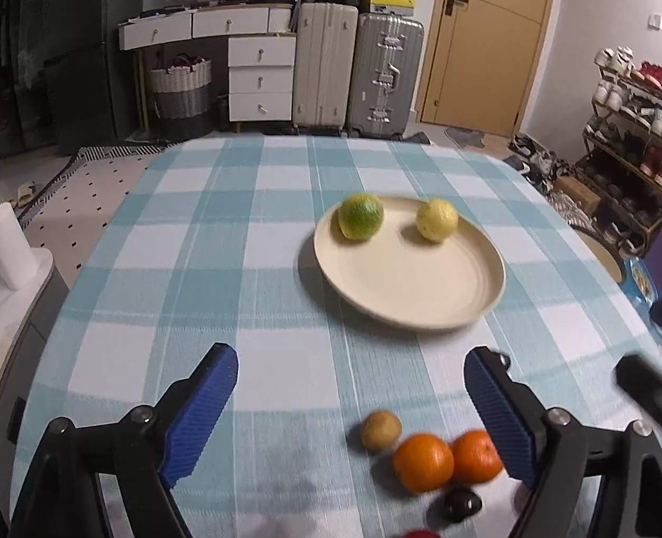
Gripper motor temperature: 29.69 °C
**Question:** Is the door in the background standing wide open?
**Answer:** No, the door is closed.

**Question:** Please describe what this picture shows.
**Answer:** Two gripper fingers with blue ridged pads extend over a table covered in a teal and white checked cloth, which holds a cream plate with a green fruit and a yellow fruit and several other small fruits nearby, while suitcases, white drawers, a wooden door and a shoe rack stand in the background.

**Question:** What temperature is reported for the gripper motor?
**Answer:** The gripper motor temperature is reported as 29.69 °C.

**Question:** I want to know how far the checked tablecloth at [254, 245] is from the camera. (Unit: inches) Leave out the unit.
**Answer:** 15

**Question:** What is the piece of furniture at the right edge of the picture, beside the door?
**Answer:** A shoe rack

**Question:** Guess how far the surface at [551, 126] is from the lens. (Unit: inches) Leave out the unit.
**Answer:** 75

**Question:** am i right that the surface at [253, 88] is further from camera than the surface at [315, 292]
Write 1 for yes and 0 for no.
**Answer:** 1

